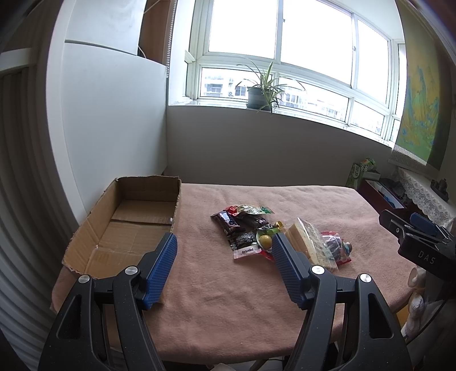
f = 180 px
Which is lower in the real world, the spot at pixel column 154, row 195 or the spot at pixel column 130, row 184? The spot at pixel column 154, row 195
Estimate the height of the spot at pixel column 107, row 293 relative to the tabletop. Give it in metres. 0.175 metres
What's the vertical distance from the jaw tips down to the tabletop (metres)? 0.152 metres
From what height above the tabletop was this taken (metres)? 0.251 metres
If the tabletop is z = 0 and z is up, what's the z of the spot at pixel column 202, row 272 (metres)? 0.000 metres
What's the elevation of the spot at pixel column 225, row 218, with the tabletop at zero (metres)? 0.017 metres
